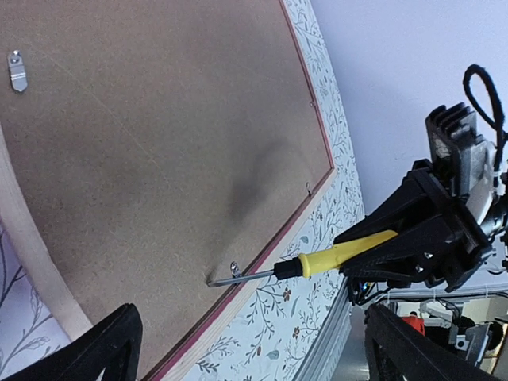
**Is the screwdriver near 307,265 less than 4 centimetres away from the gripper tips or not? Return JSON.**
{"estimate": false}

